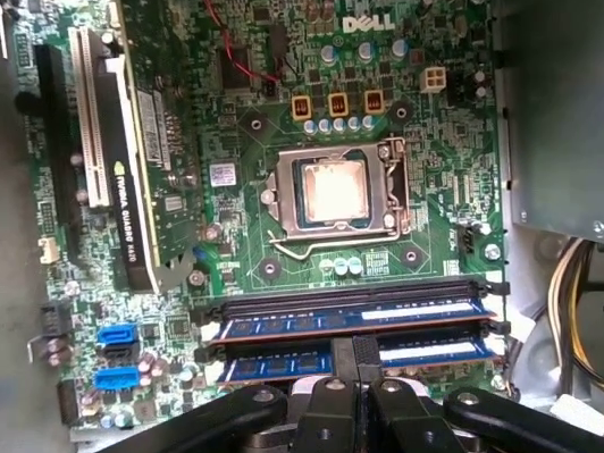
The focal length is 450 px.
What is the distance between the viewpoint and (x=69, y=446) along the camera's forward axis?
25.3 centimetres

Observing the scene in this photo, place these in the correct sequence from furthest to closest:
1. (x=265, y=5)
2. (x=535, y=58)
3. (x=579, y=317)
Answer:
(x=579, y=317) → (x=265, y=5) → (x=535, y=58)

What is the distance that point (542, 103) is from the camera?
20.0 cm

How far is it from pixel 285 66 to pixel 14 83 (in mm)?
138

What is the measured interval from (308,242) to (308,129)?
5.8 cm

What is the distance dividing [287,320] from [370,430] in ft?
0.37

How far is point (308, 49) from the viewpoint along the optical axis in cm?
22.7

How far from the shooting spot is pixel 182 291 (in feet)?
0.79

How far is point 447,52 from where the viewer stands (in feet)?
0.74

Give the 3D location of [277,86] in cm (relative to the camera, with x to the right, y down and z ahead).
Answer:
(-1.2, -7.2, 22.9)

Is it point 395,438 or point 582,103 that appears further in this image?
point 582,103

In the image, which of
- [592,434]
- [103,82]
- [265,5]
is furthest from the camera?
[265,5]

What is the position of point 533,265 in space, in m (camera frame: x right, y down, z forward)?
(0.129, 0.022, 0.246)

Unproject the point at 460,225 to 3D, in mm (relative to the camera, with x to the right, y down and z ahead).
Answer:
(84, -1, 234)

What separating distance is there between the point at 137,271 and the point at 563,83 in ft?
0.62

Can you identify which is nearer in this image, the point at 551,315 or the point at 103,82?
the point at 103,82

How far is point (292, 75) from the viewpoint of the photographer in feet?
0.75

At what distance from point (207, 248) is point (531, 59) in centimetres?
18.6

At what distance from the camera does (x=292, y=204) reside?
231 millimetres

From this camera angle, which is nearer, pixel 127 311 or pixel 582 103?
pixel 582 103

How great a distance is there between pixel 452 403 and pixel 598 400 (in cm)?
19.7

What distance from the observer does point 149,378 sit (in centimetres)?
24.5

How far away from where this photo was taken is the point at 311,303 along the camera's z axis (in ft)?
0.78
